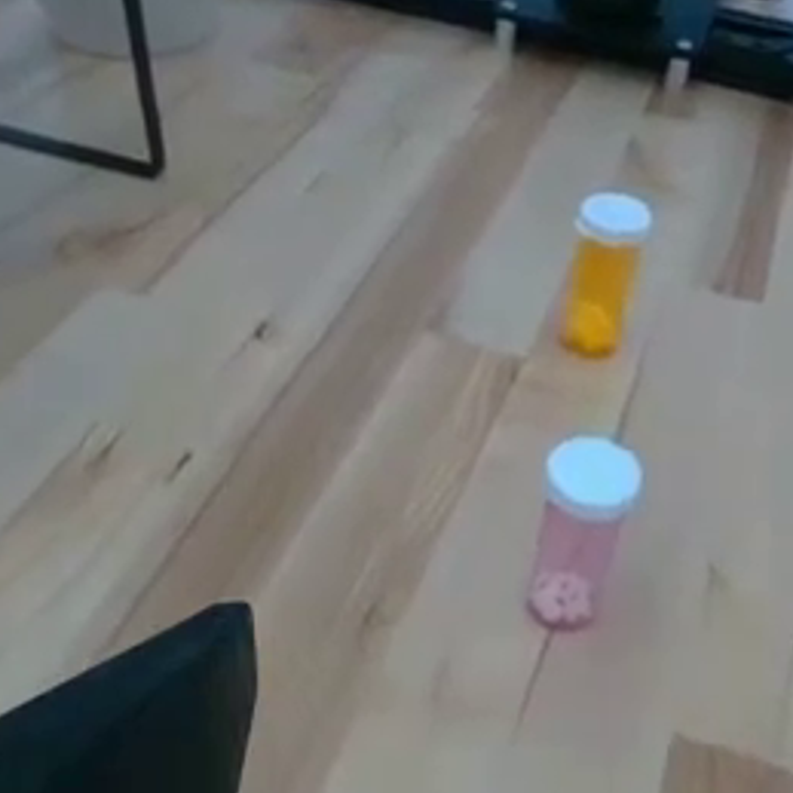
### To centre the small orange bottle at (613,218) in the photo, should the small orange bottle at (613,218) be slid left or right, as seen from the camera?
left

### To get the pink medicine bottle at (592,476) more centred, should the arm rotate the camera a bit left?
no

### If this photo were cropped to just its left half, would most of the pink medicine bottle at (592,476) survive the crop?
no

